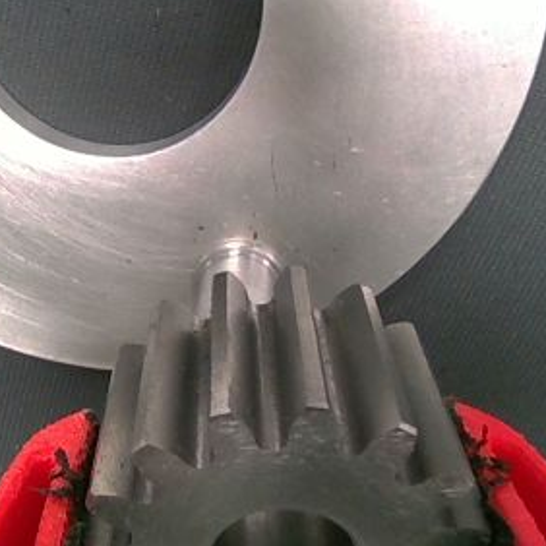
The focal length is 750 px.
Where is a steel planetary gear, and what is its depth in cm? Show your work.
Pixel: (285, 490)
Endpoints: (102, 437), (483, 515)
Apparent size = √((483 - 102)² + (515 - 437)²) = 389 px
True size ≈ 4.0 cm
Depth = focal length · true size / apparent size = 750 · 4.0 / 389 = 7.7 cm
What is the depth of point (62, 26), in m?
0.124
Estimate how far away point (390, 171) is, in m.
0.125
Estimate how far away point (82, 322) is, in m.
0.143
